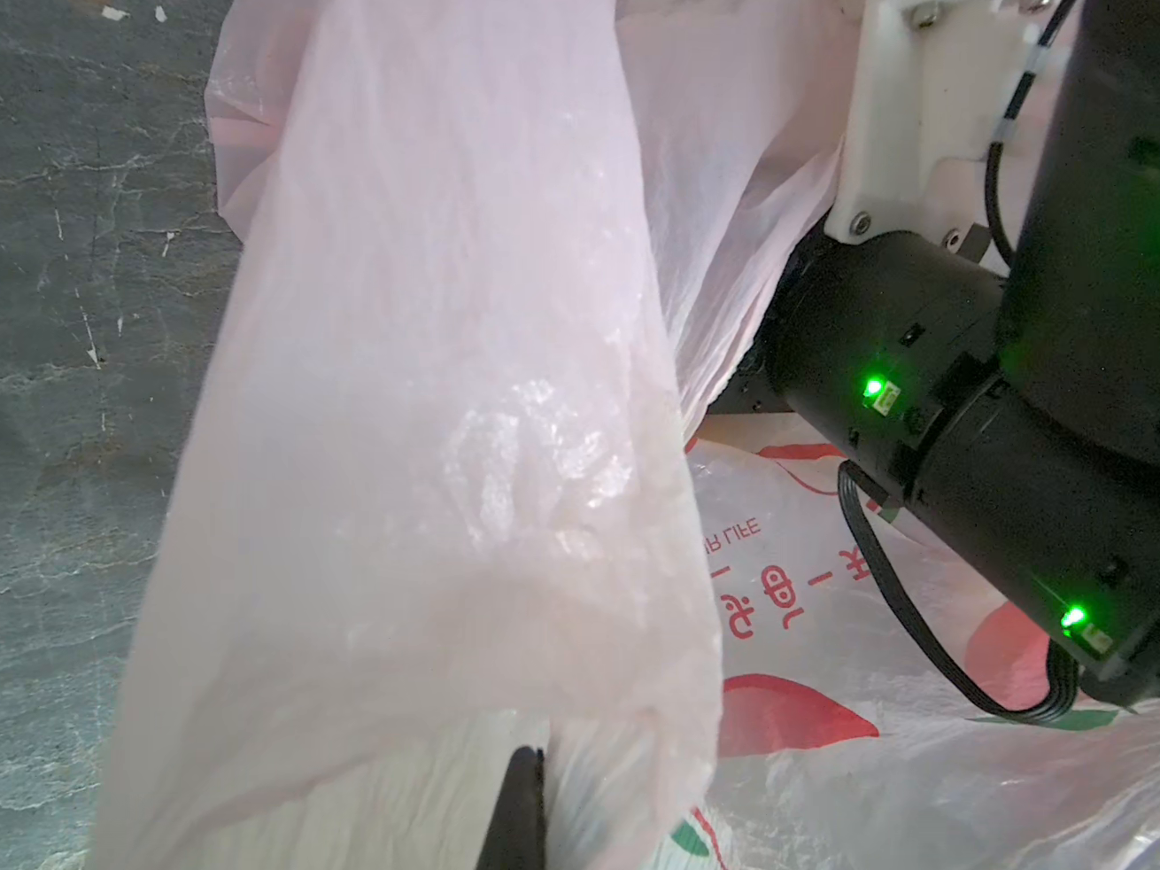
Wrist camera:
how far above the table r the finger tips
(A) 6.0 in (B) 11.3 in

A

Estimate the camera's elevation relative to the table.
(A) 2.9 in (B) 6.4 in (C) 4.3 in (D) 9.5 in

D

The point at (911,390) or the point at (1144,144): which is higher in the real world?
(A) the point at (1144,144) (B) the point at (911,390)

A

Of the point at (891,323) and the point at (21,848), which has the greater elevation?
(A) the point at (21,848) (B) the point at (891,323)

B

